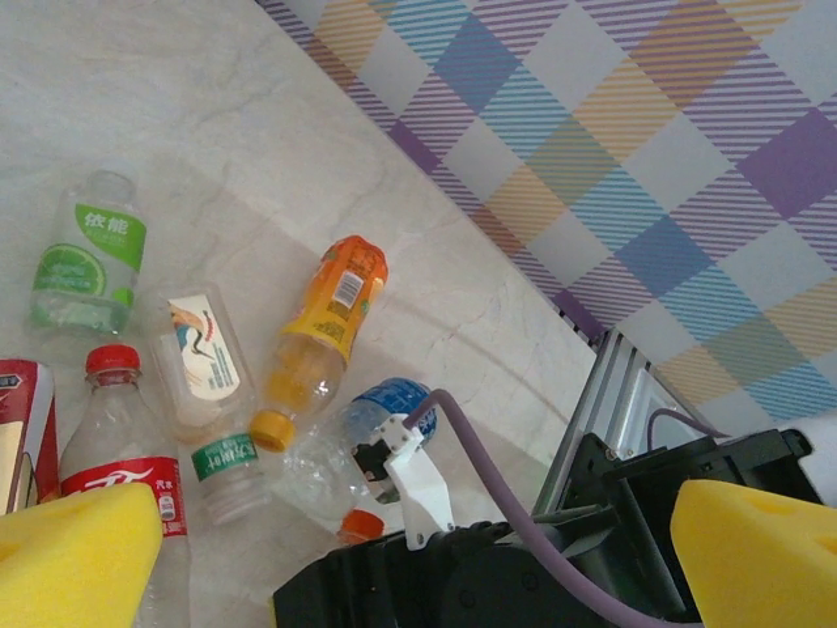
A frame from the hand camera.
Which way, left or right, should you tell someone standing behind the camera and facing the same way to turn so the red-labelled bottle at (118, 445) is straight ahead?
left
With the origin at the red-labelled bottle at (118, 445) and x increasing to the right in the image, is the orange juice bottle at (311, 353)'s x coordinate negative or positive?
positive
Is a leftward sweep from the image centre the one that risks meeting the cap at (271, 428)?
yes
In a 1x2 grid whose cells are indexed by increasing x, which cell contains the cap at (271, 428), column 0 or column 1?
column 0
